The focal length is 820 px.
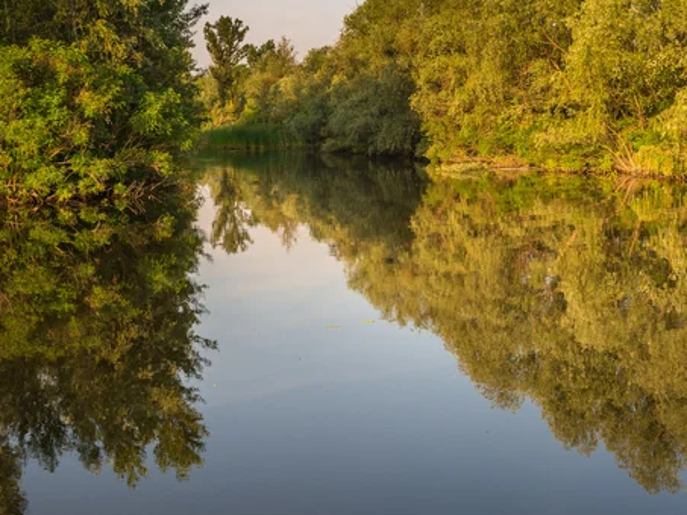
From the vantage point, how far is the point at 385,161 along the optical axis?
63.4 meters

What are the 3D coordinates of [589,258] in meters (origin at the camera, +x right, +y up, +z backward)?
(5.11, -0.02, -16.77)

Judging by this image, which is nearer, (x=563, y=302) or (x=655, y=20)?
(x=563, y=302)

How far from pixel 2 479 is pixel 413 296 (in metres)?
8.33

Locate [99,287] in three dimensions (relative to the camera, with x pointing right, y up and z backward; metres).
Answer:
(-4.38, -0.53, -14.86)

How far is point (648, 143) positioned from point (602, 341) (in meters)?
28.3

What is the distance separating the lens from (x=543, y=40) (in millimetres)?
40881

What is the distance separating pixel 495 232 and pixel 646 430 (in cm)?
1375

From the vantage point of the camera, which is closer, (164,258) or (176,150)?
(164,258)

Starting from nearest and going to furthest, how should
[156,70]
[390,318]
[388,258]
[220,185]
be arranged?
[390,318] < [388,258] < [156,70] < [220,185]

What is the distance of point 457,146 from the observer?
50.9 metres

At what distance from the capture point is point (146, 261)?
17.8 meters

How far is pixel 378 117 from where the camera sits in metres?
62.5

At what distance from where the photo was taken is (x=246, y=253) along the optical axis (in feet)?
66.8

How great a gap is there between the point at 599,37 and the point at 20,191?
22.9 m

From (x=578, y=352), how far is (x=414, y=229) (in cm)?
1274

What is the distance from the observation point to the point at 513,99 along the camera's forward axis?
43390 millimetres

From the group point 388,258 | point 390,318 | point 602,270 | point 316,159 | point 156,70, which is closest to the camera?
point 390,318

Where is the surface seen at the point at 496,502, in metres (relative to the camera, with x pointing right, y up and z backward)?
(1.23, -1.96, -6.48)

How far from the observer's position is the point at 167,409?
341 inches

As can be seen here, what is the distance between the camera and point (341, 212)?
2836cm

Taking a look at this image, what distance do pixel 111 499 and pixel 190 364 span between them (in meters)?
3.77
